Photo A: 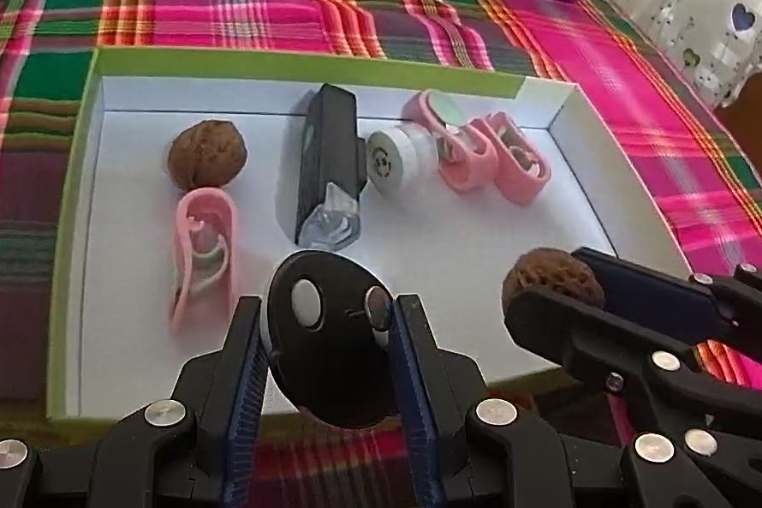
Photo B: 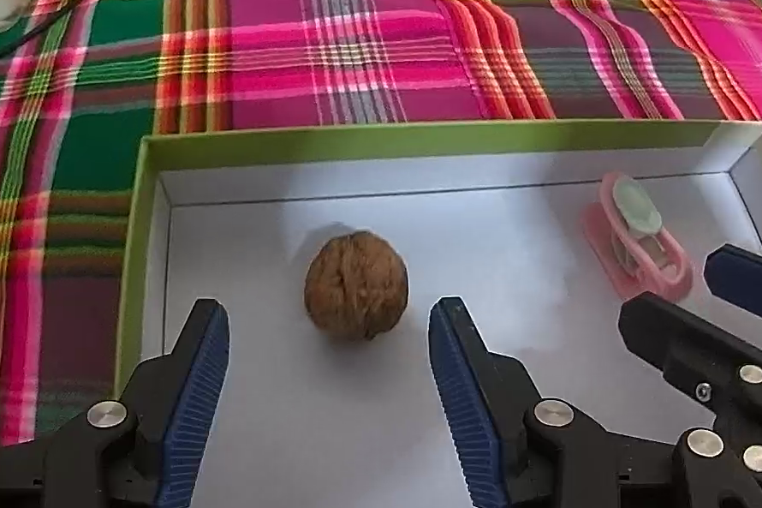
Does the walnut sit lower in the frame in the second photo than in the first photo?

yes

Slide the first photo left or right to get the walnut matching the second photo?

right

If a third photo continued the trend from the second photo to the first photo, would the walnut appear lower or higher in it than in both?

higher

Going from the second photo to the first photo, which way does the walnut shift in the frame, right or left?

left

